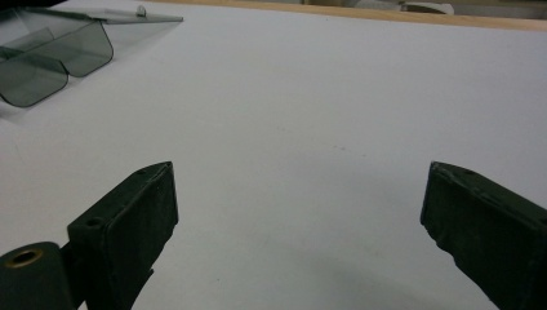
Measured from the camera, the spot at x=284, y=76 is 26.9 cm away.
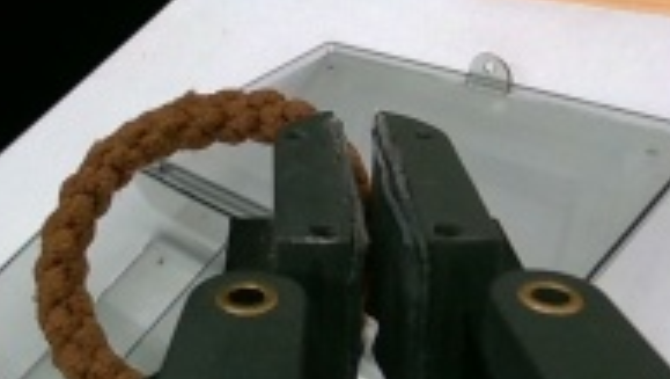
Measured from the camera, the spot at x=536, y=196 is 27.6 cm away.
